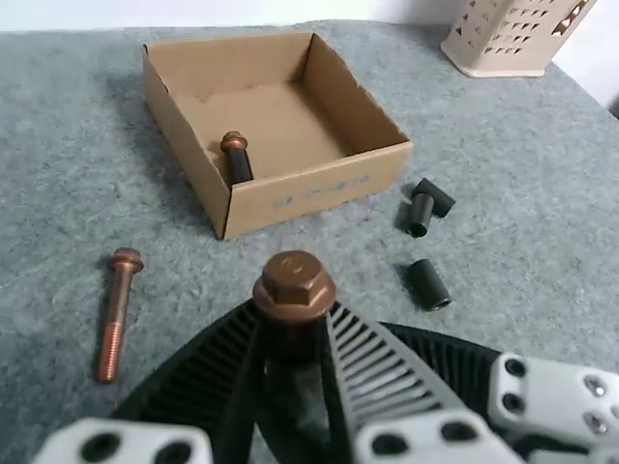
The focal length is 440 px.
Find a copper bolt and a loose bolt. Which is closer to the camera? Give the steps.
Copper bolt: at (292, 282), depth: about 11.4 cm
Loose bolt: at (114, 324), depth: about 23.6 cm
Depths: 11.4 < 23.6
Closer to the camera: copper bolt
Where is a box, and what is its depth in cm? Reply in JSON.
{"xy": [319, 193], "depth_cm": 30.7}
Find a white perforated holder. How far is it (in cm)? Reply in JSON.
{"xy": [508, 33], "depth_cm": 47.8}
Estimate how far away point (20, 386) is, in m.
0.215
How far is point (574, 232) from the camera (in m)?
0.395
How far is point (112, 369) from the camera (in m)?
0.226
